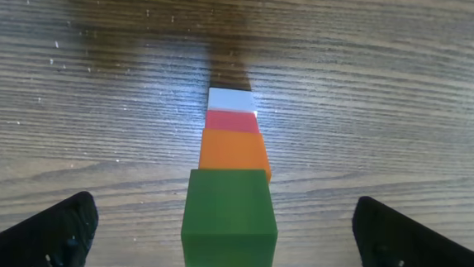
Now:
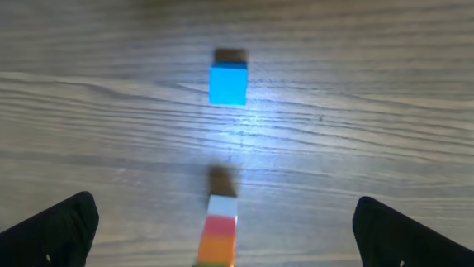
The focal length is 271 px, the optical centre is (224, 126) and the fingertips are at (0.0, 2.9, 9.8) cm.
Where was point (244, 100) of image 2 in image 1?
out of view
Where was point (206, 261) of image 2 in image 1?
[215, 169]
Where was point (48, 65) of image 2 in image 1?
out of view
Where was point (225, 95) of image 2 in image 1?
out of view
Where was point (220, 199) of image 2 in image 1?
[224, 92]
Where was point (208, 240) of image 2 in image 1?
[214, 141]
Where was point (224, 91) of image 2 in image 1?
out of view
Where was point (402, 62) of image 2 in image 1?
out of view
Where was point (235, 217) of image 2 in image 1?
[255, 112]
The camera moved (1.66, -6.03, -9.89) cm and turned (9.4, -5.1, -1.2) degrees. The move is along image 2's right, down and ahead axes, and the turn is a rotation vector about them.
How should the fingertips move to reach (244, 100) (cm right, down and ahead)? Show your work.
In image 1: out of view, so can't triangulate
Estimated depth ≈ 20.1 cm
Right of the camera = (x − centre x) × depth ÷ focal length = (244 − 224) × 20.1 ÷ 271 = 1.5 cm
Down from the camera = (y − centre y) × depth ÷ focal length = (100 − 126) × 20.1 ÷ 271 = -1.9 cm
Offset = (right, down, depth) − fingertips = (1.5, -1.9, 20.1) − (0.0, 2.9, 9.8) = (1.5, -4.8, 10.3) cm
Between the fingers? no
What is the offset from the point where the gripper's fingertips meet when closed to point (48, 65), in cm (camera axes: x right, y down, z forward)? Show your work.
In image 1: out of view, so can't triangulate
Estimated depth ≈ 23.1 cm
Right of the camera ≈ -15.3 cm
Down from the camera ≈ -5.2 cm
Offset = (right, down, depth) − fingertips = (-15.3, -5.2, 23.1) − (0.0, 2.9, 9.8) = (-15.3, -8.1, 13.3) cm
Between the fingers? no
